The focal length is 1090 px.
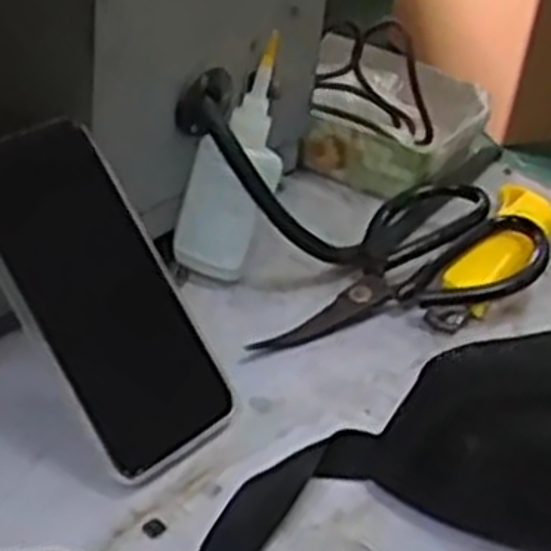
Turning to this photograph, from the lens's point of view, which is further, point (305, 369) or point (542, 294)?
point (542, 294)

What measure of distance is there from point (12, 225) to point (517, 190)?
0.36 metres

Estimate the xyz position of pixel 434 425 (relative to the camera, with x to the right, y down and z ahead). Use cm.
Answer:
(6.8, 6.4, 47.8)

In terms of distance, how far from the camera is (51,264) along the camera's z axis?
19.36 inches

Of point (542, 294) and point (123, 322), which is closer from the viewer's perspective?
point (123, 322)

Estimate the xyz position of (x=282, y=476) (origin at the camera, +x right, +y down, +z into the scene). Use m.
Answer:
(0.003, 0.088, 0.493)

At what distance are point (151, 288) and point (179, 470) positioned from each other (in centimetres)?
8.7

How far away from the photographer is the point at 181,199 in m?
0.62

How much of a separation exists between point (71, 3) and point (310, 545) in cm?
26.8

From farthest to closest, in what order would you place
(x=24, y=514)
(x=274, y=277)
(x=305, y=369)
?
(x=274, y=277) > (x=305, y=369) > (x=24, y=514)

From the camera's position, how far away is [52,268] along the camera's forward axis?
492mm

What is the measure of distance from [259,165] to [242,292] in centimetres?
7.3

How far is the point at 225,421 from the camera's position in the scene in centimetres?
52.7

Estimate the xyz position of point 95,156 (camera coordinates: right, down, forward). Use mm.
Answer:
(-88, -58, 526)

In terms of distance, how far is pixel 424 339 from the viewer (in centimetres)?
60.4

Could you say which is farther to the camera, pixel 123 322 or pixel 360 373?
pixel 360 373

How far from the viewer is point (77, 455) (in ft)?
1.63

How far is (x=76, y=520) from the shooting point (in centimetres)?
47.2

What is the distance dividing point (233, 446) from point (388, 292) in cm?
14.6

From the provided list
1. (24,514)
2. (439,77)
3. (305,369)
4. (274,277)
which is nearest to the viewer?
(24,514)

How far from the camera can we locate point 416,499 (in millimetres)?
493

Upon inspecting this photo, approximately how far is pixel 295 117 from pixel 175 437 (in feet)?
0.87

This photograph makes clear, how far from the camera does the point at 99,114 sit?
536 mm
